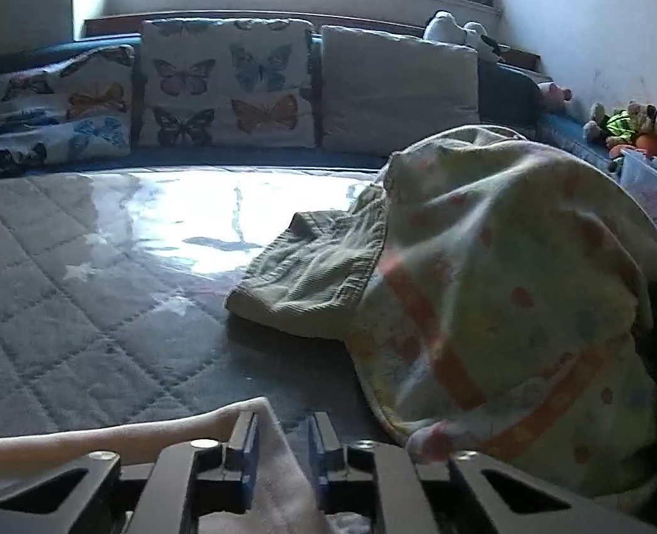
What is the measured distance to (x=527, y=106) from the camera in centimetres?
171.5

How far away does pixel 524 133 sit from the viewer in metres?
1.726

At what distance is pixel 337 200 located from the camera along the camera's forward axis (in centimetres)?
38.1

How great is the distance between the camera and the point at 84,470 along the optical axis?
0.247 feet

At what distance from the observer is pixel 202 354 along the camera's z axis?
8.52 inches

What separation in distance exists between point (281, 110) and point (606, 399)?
150.1cm

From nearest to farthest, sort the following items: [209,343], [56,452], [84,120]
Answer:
1. [56,452]
2. [209,343]
3. [84,120]

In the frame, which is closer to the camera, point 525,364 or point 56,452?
point 56,452

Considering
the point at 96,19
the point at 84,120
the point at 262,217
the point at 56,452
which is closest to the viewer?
the point at 56,452

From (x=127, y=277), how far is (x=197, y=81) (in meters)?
1.378

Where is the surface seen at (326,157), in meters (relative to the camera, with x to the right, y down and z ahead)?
(-0.002, -0.358, 1.507)

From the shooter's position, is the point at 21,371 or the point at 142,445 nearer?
the point at 142,445

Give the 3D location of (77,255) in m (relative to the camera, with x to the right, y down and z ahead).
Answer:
(-0.165, -0.010, 0.280)

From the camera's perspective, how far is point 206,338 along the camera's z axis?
22.6cm

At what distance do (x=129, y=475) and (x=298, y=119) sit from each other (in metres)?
1.564

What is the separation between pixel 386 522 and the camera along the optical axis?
0.205ft

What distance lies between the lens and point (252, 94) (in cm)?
148.9

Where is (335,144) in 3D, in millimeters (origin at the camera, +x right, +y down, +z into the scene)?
(29, -424, 1585)

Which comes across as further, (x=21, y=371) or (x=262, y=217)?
(x=262, y=217)

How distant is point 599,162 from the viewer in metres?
1.346

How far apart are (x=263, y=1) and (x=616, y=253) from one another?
7.647 ft

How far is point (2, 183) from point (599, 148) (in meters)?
1.682

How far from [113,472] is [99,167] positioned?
140.2 cm
